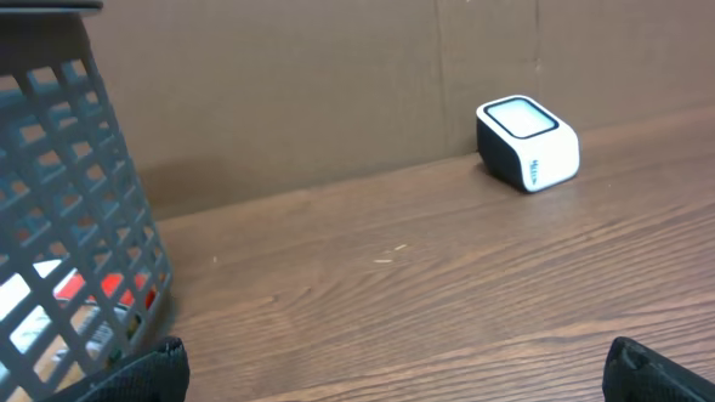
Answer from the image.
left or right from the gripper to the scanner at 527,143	right
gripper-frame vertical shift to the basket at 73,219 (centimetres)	down 4.2
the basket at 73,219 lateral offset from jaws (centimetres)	left 21.2
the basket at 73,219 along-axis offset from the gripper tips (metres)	0.163
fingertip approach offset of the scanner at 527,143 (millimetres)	398
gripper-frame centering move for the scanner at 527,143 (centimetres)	right 16.6, then down 5.5
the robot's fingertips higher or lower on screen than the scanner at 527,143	lower
